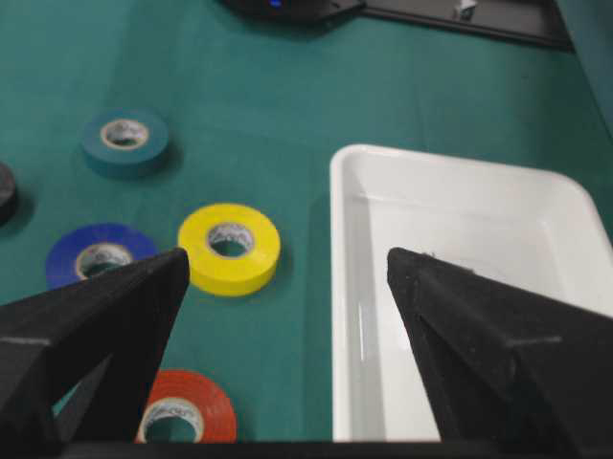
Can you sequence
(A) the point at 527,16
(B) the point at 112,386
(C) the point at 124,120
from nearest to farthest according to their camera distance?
(B) the point at 112,386 < (C) the point at 124,120 < (A) the point at 527,16

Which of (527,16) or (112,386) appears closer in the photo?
(112,386)

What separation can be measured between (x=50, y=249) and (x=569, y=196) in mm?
405

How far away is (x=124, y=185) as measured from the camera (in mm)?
484

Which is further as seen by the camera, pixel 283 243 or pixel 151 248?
pixel 283 243

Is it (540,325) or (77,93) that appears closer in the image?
(540,325)

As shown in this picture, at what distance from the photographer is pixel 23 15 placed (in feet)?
2.00

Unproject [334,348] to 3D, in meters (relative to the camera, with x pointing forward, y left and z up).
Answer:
(0.373, -0.019, -0.066)

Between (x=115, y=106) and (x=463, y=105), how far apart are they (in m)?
0.35

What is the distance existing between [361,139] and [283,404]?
28.1 cm

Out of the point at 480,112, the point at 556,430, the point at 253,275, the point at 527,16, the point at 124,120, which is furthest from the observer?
the point at 527,16

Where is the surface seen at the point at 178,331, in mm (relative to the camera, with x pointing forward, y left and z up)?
(406, 82, -61)

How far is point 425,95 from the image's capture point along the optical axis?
0.65 metres

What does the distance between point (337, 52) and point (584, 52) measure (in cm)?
28.6

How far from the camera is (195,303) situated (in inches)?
16.62

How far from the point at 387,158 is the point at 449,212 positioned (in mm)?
76

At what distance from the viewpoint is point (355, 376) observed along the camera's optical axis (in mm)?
401

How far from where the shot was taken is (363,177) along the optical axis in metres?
0.51

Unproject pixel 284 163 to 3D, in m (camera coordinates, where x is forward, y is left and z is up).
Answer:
(0.534, 0.016, 0.065)

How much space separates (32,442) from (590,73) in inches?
28.63

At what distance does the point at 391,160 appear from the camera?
0.50 meters

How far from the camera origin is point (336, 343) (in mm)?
374

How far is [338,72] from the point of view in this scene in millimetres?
643
